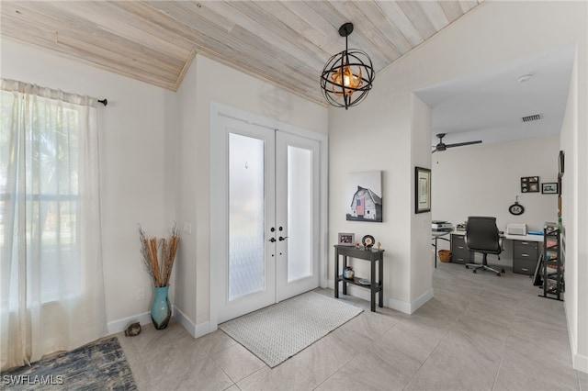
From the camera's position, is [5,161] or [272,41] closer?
[5,161]

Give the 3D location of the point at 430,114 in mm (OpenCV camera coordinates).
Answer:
(1940, -1156, 3680)

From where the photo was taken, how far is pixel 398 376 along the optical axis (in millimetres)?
2072

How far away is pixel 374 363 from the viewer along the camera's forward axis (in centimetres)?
223

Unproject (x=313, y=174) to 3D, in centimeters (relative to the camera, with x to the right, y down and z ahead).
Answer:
(30, -32, 397)

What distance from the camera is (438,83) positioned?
3.04 m

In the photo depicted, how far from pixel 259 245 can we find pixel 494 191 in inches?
211

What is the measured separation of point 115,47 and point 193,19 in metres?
0.84

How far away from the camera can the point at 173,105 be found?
10.4 feet

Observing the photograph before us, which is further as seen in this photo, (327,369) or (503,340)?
(503,340)

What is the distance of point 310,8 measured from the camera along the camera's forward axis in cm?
244

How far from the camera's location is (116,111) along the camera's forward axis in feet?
9.08

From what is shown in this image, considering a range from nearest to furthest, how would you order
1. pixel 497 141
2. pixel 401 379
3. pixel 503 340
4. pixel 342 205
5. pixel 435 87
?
pixel 401 379 → pixel 503 340 → pixel 435 87 → pixel 342 205 → pixel 497 141

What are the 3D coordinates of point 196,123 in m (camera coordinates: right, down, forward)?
(-1.02, -0.75, 2.70)

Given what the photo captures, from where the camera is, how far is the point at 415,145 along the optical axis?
3.32 metres

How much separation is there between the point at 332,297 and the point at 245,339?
58.6 inches

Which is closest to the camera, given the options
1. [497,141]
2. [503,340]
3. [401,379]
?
[401,379]

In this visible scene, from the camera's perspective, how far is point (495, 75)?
281 cm

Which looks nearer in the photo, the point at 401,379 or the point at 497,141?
the point at 401,379

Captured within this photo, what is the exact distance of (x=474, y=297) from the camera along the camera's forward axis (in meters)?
3.70

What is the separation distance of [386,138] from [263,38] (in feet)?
6.35

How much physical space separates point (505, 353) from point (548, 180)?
4357 millimetres

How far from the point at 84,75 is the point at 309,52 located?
235 cm
